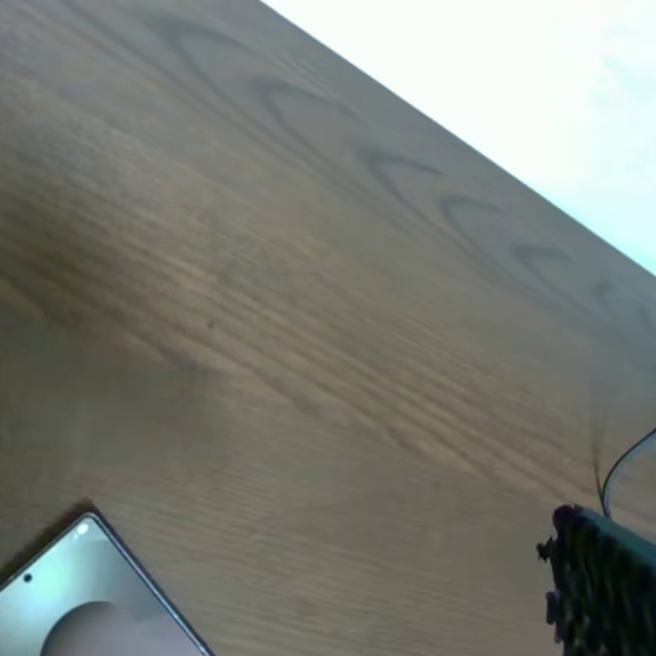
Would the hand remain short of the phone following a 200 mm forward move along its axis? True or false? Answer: False
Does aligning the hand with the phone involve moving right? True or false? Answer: False
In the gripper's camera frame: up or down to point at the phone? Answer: down
